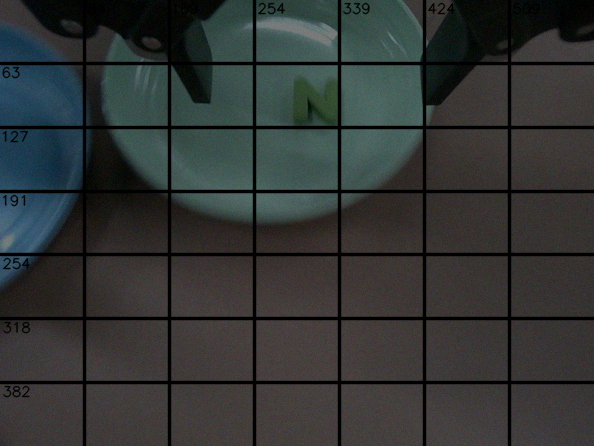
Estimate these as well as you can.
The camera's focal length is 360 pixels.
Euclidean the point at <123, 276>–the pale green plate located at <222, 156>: 9.1 cm
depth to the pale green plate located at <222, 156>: 22.3 cm
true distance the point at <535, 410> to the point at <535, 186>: 12.8 cm
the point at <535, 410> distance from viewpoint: 18.4 cm
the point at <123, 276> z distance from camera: 20.6 cm
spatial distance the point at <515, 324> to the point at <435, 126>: 12.9 cm
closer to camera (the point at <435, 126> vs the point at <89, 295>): the point at <89, 295>
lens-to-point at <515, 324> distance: 19.7 cm
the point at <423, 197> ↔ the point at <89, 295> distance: 20.4 cm
